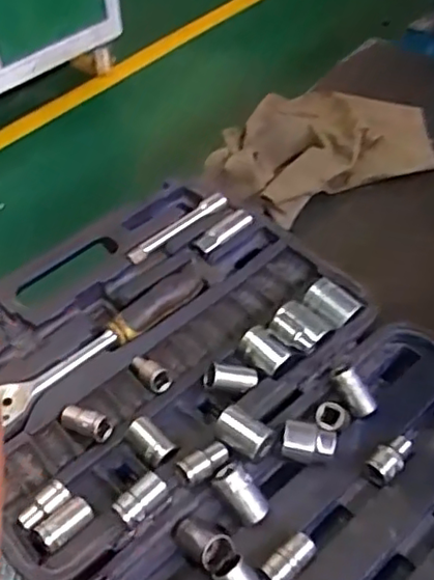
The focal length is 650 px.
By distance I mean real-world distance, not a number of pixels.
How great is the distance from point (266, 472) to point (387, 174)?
0.409m

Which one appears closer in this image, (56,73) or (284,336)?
(284,336)

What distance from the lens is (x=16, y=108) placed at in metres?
2.380

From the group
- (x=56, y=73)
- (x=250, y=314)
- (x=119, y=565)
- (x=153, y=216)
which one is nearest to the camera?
(x=119, y=565)

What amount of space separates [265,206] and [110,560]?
1.308ft

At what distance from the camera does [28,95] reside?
2.357m

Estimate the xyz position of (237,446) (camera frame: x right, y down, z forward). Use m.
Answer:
(0.015, 0.117, 0.487)

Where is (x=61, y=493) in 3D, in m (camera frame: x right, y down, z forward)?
(-0.114, 0.148, 0.469)

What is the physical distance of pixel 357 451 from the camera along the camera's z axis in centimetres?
50.7

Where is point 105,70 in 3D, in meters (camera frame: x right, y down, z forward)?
(-0.398, -0.778, 2.289)

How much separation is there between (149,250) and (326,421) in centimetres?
24.7

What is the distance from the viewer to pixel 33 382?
21.26 inches

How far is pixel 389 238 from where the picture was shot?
0.732 meters

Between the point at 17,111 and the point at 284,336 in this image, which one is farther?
the point at 17,111

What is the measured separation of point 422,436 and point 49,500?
29.2 centimetres

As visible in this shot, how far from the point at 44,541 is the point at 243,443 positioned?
0.157 m

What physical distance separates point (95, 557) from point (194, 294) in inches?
9.88

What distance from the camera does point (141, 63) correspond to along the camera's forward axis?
7.984ft

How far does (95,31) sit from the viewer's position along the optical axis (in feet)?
6.801

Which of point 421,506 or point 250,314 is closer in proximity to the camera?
point 421,506

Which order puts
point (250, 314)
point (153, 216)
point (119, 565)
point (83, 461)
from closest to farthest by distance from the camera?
point (119, 565), point (83, 461), point (250, 314), point (153, 216)

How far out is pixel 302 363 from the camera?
1.806ft

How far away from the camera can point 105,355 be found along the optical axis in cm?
56.3
